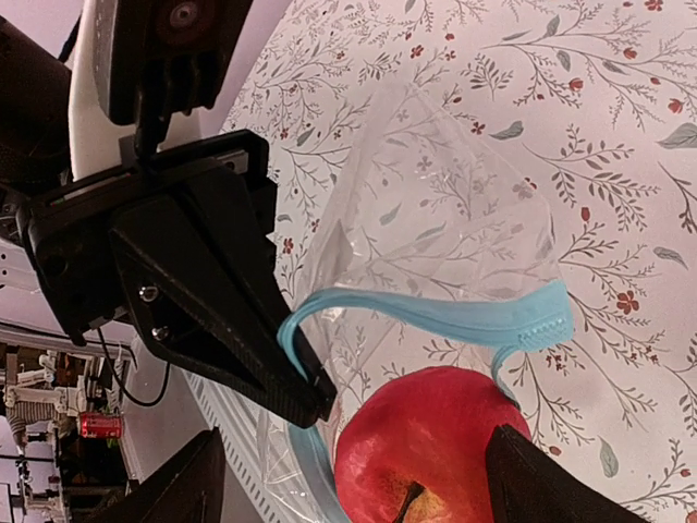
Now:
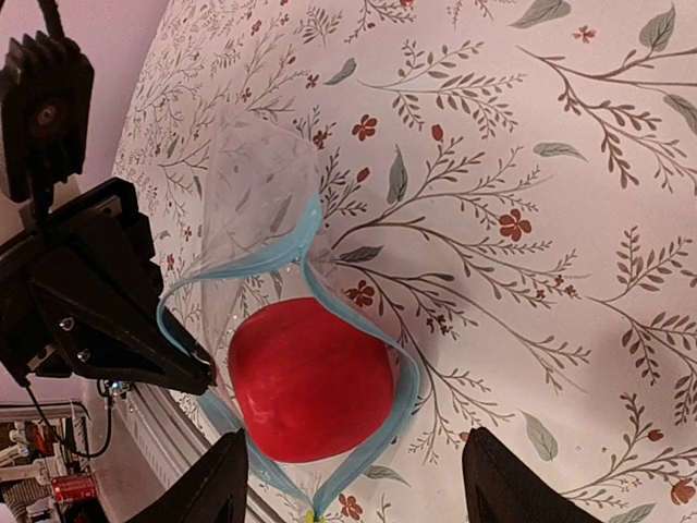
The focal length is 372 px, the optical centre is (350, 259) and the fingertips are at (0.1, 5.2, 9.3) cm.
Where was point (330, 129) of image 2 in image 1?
[492, 179]
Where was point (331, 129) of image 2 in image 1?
[493, 179]
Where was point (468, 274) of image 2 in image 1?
[587, 330]
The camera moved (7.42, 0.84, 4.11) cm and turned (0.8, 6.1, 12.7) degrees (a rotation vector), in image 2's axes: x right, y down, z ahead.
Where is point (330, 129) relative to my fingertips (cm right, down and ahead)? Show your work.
Same point in image 1: (492, 179)
Lens distortion: too large to triangulate
Depth ≈ 22.5 cm
Right of the camera ≈ -1.2 cm
Down from the camera ≈ -8.2 cm
Offset = (right, down, depth) - fingertips = (-1.2, -8.2, 22.5) - (0.1, 5.2, 9.3) = (-1.3, -13.4, 13.2) cm
Between the fingers? no
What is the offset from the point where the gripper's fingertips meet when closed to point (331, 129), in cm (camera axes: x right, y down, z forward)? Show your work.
Same point in image 1: (493, 179)
Lens distortion: too large to triangulate
Depth ≈ 22.5 cm
Right of the camera ≈ -1.2 cm
Down from the camera ≈ -8.2 cm
Offset = (right, down, depth) - fingertips = (-1.2, -8.2, 22.5) - (0.1, 5.2, 9.3) = (-1.3, -13.4, 13.2) cm
Between the fingers? no
